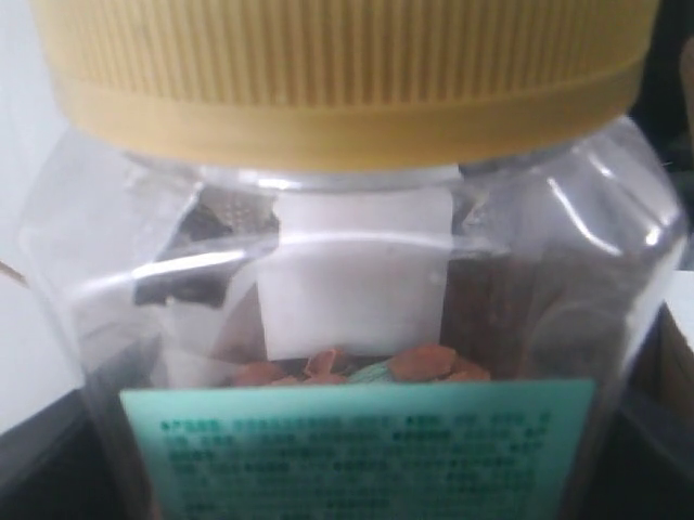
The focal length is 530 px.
the surface at <429, 446> z-depth (inches): 3.1
